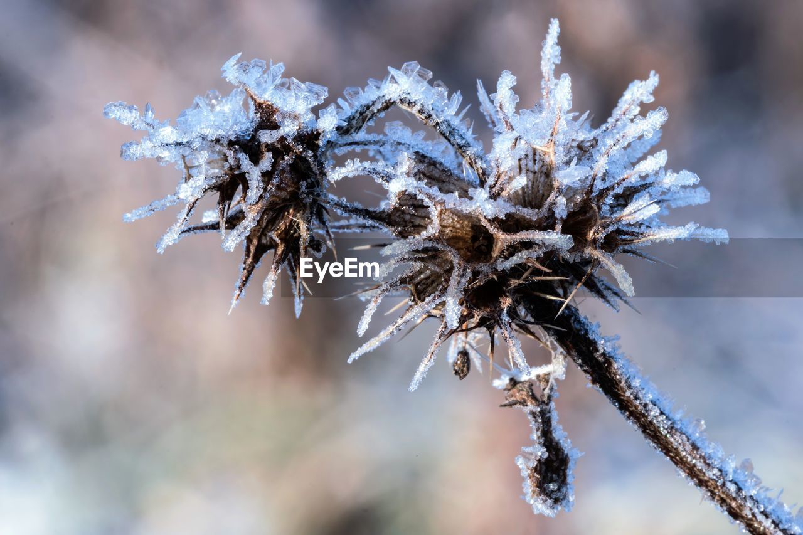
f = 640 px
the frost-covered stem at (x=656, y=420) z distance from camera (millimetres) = 54
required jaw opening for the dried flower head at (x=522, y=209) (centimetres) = 3
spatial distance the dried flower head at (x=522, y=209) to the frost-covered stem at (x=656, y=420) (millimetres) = 22
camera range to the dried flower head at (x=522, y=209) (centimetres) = 5
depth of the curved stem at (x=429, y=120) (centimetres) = 6
